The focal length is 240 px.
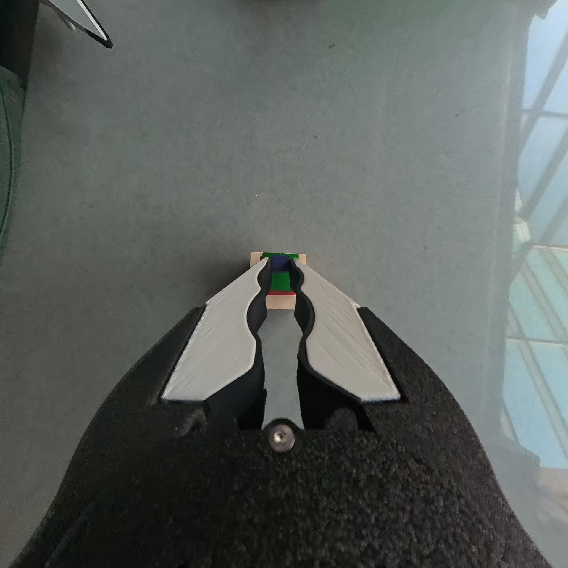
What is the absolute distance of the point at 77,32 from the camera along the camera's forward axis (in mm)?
270

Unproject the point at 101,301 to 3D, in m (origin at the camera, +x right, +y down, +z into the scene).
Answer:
(-0.198, 0.019, 0.259)

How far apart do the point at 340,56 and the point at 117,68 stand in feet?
0.832

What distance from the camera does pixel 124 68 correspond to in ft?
0.883

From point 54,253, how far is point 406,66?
0.447 meters

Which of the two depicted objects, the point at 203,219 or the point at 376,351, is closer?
the point at 376,351

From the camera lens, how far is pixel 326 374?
0.227 ft

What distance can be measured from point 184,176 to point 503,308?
38.3 centimetres

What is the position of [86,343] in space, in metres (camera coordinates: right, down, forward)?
(-0.213, 0.064, 0.257)

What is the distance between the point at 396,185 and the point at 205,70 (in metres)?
0.253

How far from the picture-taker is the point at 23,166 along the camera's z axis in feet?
0.864

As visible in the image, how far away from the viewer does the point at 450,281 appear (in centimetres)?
26.5

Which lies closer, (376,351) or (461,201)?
(376,351)

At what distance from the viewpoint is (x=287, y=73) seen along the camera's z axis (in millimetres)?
272

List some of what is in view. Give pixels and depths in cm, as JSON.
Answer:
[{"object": "small blue cube", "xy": [279, 263], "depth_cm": 15.5}]

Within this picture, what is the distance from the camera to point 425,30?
27.6cm

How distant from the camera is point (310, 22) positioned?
0.274m
